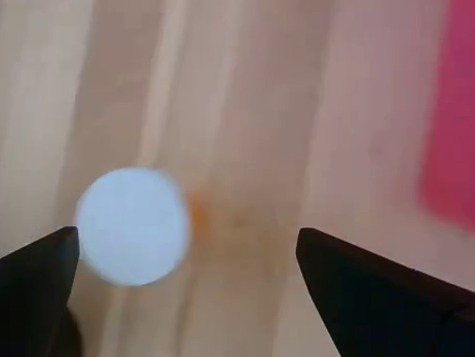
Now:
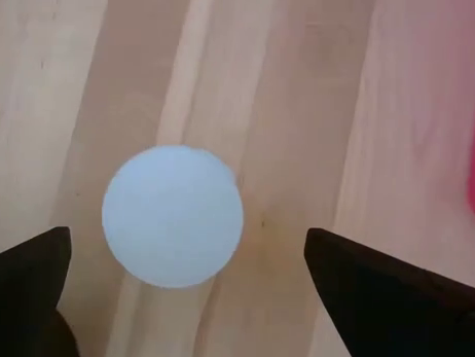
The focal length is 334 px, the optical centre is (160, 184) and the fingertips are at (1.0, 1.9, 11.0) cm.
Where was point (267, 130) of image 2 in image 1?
[236, 135]
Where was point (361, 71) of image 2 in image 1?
[321, 75]
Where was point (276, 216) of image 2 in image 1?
[247, 214]
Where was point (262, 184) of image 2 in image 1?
[233, 185]
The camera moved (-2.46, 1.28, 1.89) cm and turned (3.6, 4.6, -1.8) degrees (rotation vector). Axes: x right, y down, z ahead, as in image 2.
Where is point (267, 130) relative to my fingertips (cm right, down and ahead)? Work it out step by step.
In image 1: (236, 135)
Lens distortion: small
Without the rotation = (236, 135) rotated by (-3.6, -4.6, 1.8) degrees = (209, 159)
Disparity in x = 209 - 267 = -58 px
Pixels from centre = 209 - 160 = 49 px
Depth = (focal length × move right - pixels from centre × move ahead) / disparity = (334 × (-2.46) - 49 × 1.89) / (-58) = (-821.64 - 92.61) / (-58) = -914.25 / (-58) = 15.8 cm
Right of the camera = (x - centre x) × depth / focal length = (267 - 160) × 15.8 / 334 = 5.1 cm
Down from the camera = (y - centre y) × depth / focal length = (130 - 184) × 15.8 / 334 = -2.6 cm
Offset = (right, down, depth) - fingertips = (5.1, -2.6, 15.8) - (1.0, 1.9, 11.0) = (4.1, -4.5, 4.8) cm
Would closing now pinch that exact spot? no
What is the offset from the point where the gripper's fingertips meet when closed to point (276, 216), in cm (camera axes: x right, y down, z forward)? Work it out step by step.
In image 1: (247, 214)
Lens distortion: small
Without the rotation = (247, 214) rotated by (-3.6, -4.6, 1.8) degrees = (218, 237)
Disparity in x = 218 - 276 = -58 px
Pixels from centre = 218 - 160 = 58 px
Depth = (focal length × move right - pixels from centre × move ahead) / disparity = (334 × (-2.46) - 58 × 1.89) / (-58) = (-821.64 - 109.62) / (-58) = -931.26 / (-58) = 16.1 cm
Right of the camera = (x - centre x) × depth / focal length = (276 - 160) × 16.1 / 334 = 5.6 cm
Down from the camera = (y - centre y) × depth / focal length = (216 - 184) × 16.1 / 334 = 1.5 cm
Offset = (right, down, depth) - fingertips = (5.6, 1.5, 16.1) - (1.0, 1.9, 11.0) = (4.6, -0.4, 5.1) cm
Would closing now pinch that exact spot? no
